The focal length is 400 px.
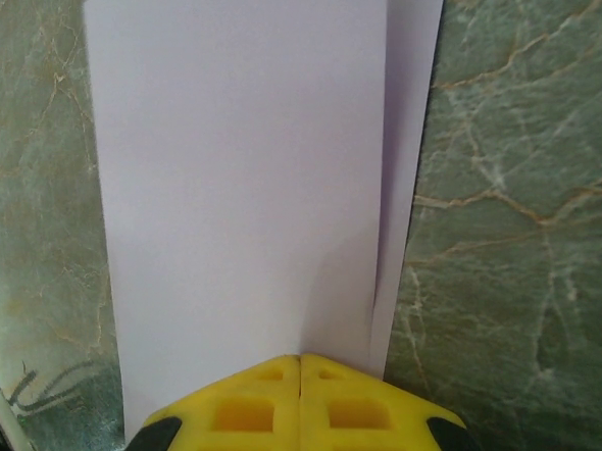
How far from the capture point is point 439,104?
2.66 inches

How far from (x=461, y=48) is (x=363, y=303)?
0.162 feet

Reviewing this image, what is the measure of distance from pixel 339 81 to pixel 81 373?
198 millimetres

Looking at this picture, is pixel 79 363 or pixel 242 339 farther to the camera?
pixel 79 363

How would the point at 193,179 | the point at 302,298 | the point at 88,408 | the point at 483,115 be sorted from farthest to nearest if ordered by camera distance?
the point at 88,408
the point at 193,179
the point at 302,298
the point at 483,115

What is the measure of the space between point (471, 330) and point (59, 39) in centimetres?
20.2

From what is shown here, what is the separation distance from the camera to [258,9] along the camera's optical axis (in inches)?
3.46

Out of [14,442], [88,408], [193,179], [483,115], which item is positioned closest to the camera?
[483,115]

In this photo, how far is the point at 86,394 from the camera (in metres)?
0.197

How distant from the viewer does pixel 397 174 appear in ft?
0.241

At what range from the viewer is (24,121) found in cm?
22.0

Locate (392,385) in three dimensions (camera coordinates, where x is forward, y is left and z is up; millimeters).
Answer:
(79, -18, -32)

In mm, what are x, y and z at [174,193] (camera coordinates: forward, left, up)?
(118, 37, 10)

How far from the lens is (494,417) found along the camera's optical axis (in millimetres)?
67

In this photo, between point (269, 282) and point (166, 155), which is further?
point (166, 155)

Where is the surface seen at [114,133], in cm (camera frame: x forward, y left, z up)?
(14.1, 6.6, 3.3)

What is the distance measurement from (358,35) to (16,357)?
0.329m

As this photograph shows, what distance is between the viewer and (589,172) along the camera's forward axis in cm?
5.5

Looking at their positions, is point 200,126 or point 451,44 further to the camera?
point 200,126

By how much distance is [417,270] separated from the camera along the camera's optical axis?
0.240ft

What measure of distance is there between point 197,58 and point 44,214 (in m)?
0.161

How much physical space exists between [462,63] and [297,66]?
0.033 m

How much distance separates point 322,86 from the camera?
0.080 meters
